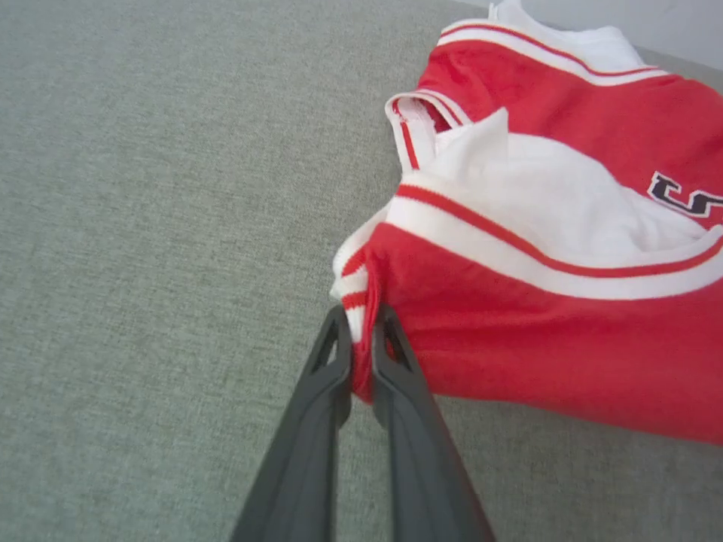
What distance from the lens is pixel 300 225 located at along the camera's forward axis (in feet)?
0.558

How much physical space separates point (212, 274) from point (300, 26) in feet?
0.643

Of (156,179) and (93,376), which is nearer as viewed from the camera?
(93,376)

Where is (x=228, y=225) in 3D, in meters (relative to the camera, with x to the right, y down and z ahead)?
(-0.061, -0.021, 0.170)

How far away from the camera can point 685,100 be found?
20.9cm

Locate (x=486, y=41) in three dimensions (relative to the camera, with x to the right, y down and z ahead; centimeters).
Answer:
(7.3, -13.4, 20.8)

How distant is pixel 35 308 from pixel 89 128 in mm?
104

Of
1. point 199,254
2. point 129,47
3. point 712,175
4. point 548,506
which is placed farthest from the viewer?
point 129,47

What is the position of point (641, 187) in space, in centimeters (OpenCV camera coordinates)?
(14.6, -4.4, 18.5)

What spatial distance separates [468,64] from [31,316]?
246mm

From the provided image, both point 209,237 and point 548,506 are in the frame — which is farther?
point 209,237

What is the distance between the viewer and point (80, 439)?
13.3 centimetres

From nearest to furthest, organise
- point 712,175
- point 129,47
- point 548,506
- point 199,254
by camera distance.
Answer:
point 548,506, point 199,254, point 712,175, point 129,47

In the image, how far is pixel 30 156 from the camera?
7.47 inches

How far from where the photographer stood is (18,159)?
18.9cm

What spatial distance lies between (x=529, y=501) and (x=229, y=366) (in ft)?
0.397

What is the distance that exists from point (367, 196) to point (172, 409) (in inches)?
4.70

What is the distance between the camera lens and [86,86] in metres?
0.215

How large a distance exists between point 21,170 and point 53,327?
0.096 m

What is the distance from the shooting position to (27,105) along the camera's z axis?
8.19 inches

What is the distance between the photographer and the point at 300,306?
155mm

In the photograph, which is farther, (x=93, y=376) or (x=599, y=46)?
(x=599, y=46)

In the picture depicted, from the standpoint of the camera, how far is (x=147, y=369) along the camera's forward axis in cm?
14.4
